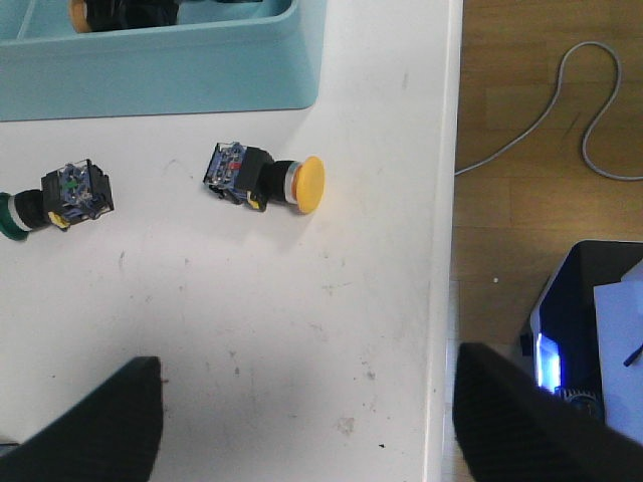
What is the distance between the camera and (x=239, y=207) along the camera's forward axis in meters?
0.363

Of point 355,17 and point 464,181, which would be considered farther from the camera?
point 464,181

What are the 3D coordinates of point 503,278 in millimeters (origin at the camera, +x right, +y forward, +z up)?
(439, 1196, -144)

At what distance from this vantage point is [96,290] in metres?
0.363

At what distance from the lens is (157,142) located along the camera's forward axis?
396 millimetres

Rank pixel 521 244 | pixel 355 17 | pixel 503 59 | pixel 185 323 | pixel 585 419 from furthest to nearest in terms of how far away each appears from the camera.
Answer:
1. pixel 503 59
2. pixel 521 244
3. pixel 355 17
4. pixel 185 323
5. pixel 585 419

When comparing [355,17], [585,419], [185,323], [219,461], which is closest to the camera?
[585,419]

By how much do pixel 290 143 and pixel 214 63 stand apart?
8.0cm

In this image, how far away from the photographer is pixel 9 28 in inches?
18.02

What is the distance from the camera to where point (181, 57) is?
0.322 m

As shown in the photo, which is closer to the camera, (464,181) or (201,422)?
(201,422)

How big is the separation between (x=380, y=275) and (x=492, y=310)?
938 millimetres

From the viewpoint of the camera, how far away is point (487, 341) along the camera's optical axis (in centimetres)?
114.9

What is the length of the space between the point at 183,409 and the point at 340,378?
0.105m

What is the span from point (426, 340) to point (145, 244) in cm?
21.3

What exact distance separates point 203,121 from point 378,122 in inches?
5.48

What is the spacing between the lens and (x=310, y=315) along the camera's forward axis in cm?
32.8

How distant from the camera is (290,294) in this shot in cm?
33.5

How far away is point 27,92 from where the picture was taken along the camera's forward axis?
37.9 centimetres

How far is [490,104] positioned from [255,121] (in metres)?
1.117

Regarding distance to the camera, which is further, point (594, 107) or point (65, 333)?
point (594, 107)

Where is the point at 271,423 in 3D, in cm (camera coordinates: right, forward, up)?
(-3.2, 31.1, -12.8)

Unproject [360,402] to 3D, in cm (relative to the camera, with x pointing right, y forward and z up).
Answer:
(2.4, 30.5, -11.3)
